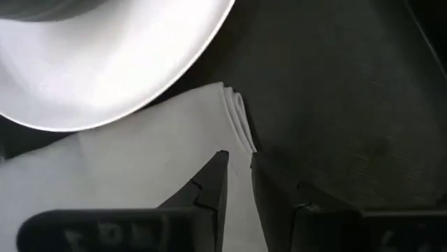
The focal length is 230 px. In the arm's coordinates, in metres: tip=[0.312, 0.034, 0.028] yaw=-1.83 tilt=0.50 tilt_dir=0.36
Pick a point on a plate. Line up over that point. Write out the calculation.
Plate: pixel (105, 64)
Spot straight below the gripper: (250, 159)
Error right in the image ≈ -0.103 m
Error up in the image ≈ 0.063 m
Image right, in the arm's axes = (cos(yaw), sin(yaw)) = (cos(-1.83), sin(-1.83)) = (-0.256, -0.967)
Image up, in the arm's axes = (-sin(yaw), cos(yaw)) = (0.967, -0.256)
Move = error right × image right + error up × image up = -0.103 × (-0.256, -0.967) + 0.063 × (0.967, -0.256) = (0.087, 0.083) m
Goal = tip + move = (0.312, 0.034) + (0.087, 0.083) = (0.399, 0.117) m
Distance to move = √(0.087² + 0.083²) = 0.120 m
Lined up already (within 0.02 m)? 0.120 ≥ 0.02, so no
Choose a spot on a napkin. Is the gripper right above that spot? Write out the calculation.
Napkin: pixel (140, 176)
Spot straight below the gripper: (250, 159)
Error right in the image ≈ -0.069 m
Error up in the image ≈ -0.012 m
Image right, in the arm's axes = (cos(yaw), sin(yaw)) = (cos(-1.83), sin(-1.83)) = (-0.256, -0.967)
Image up, in the arm's axes = (-sin(yaw), cos(yaw)) = (0.967, -0.256)
Move = error right × image right + error up × image up = -0.069 × (-0.256, -0.967) + (-0.012) × (0.967, -0.256) = (0.006, 0.070) m
Goal = tip + move = (0.312, 0.034) + (0.006, 0.070) = (0.318, 0.104) m
Distance to move = √(0.006² + 0.070²) = 0.070 m
Lined up (within 0.02 m)? 0.070 ≥ 0.02, so no
